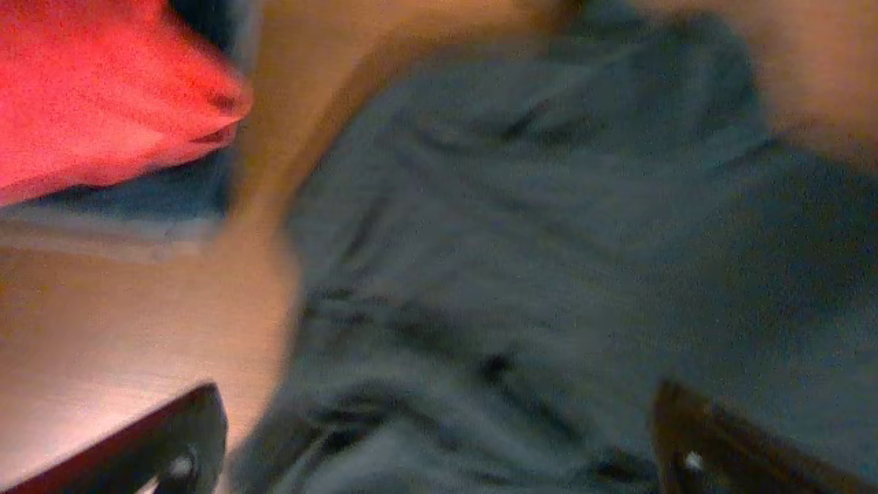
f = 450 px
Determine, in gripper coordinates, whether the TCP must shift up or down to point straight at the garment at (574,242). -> It's down.
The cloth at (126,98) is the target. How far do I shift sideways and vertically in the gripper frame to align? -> Shift 13.6 centimetres left and 4.6 centimetres up.
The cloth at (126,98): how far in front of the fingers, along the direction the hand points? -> Around 13.0 centimetres forward.
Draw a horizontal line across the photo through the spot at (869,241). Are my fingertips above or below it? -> In the photo, the fingertips are below the spot at (869,241).
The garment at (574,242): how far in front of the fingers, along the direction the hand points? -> Around 19.8 centimetres forward.
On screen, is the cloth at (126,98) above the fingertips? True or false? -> True.
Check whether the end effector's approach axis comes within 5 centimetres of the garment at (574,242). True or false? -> false
